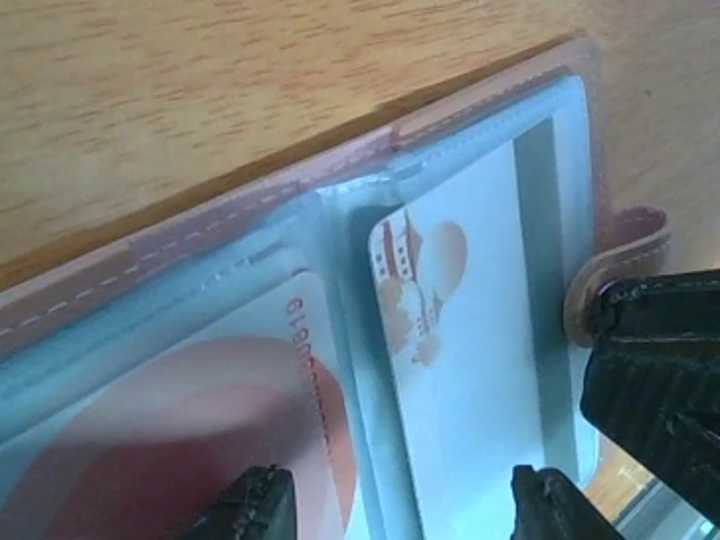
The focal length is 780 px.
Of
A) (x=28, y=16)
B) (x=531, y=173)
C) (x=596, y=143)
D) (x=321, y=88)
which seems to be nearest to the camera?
(x=28, y=16)

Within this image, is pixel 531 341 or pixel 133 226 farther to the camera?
pixel 531 341

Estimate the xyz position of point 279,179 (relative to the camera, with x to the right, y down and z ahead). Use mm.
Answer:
(-10, -12, 100)

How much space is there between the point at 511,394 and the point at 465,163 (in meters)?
0.05

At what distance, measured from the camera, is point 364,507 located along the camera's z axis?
0.384 ft

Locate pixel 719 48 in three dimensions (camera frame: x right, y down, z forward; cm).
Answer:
(9.1, -5.6, 18.8)

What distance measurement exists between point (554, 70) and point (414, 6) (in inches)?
1.45

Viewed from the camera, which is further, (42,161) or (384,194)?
(384,194)

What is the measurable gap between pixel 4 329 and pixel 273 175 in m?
0.04

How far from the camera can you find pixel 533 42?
0.442 feet

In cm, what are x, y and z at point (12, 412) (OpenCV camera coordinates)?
(-3.3, 1.3, 7.5)

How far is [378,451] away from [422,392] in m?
0.01

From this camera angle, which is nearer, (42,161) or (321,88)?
(42,161)

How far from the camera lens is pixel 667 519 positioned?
9.90 inches

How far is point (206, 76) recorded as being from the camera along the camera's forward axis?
92mm

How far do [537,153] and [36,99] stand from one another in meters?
0.08

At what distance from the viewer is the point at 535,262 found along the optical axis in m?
0.13

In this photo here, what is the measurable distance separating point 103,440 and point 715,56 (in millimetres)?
172

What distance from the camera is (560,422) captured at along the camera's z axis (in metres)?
0.15

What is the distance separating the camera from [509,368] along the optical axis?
136 mm

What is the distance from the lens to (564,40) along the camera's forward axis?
0.462 ft

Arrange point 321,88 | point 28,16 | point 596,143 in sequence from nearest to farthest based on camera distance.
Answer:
1. point 28,16
2. point 321,88
3. point 596,143

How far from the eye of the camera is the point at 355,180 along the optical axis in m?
0.10
